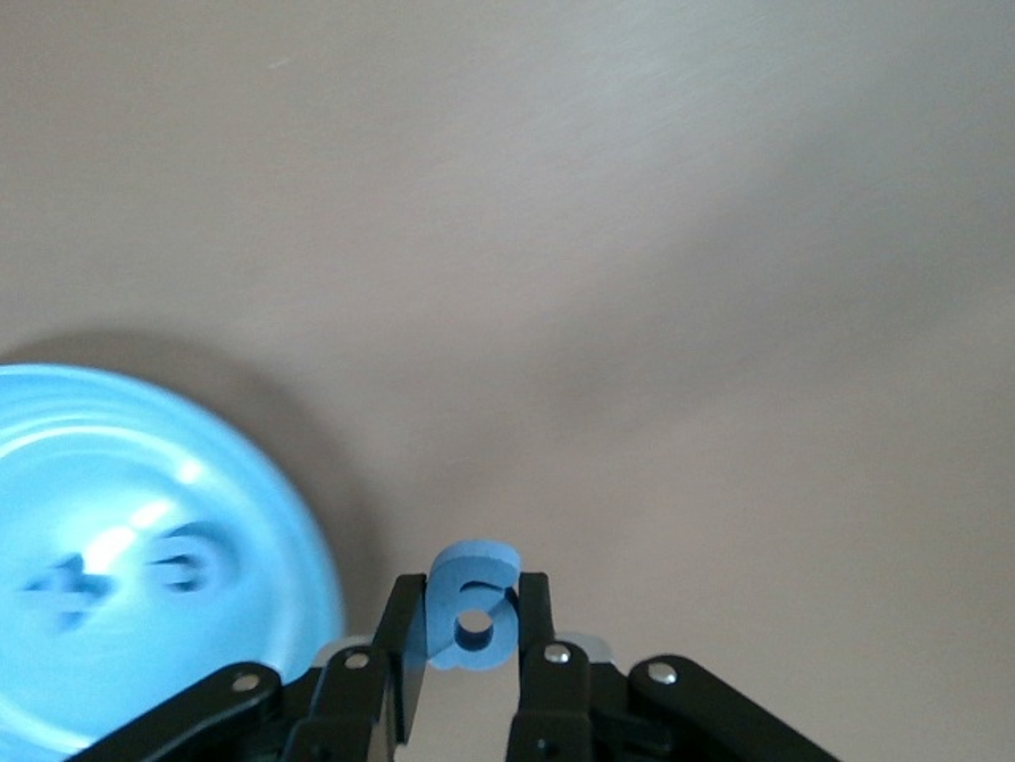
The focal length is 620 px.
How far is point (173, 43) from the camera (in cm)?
21.4
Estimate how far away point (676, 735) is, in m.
0.098
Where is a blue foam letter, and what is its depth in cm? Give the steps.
Position in the image: (473, 607)
Opposite edges: (468, 668), (474, 541)
Size in pixels = √((474 − 468)² + (668 − 541)²) = 127 px
Physical size ≈ 3.1 cm
Depth = focal length × physical size / size in pixels = 620 × 3.1 / 127 = 15.1 cm
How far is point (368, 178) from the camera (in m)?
0.225
